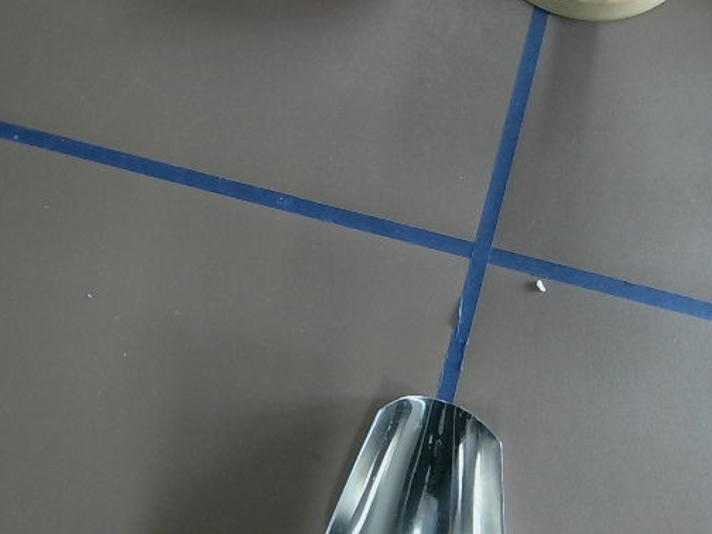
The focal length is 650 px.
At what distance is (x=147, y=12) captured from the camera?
0.408 metres

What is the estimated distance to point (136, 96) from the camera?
400 mm

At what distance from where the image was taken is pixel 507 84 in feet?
1.309

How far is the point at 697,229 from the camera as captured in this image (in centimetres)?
38.5

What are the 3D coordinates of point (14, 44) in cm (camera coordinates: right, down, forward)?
(-20.9, -13.7, 40.6)

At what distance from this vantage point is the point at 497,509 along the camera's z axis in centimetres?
35.1

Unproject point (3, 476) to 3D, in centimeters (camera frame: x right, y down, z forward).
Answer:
(-19.8, 11.8, 36.9)

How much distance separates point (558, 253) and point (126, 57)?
287 millimetres

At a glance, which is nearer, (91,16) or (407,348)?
(407,348)

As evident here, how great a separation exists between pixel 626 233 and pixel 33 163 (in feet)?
1.168

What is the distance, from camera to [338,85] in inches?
15.75

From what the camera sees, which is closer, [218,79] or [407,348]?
[407,348]

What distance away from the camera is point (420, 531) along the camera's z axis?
33.7cm

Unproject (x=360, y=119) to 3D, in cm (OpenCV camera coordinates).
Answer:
(0.3, -8.9, 39.7)

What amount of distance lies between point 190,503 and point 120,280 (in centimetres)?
13.4

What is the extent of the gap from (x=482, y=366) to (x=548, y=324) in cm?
4.6

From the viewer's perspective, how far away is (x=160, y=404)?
1.227 feet

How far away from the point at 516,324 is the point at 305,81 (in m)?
0.193

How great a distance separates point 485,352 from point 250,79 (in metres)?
0.216

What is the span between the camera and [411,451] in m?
0.352
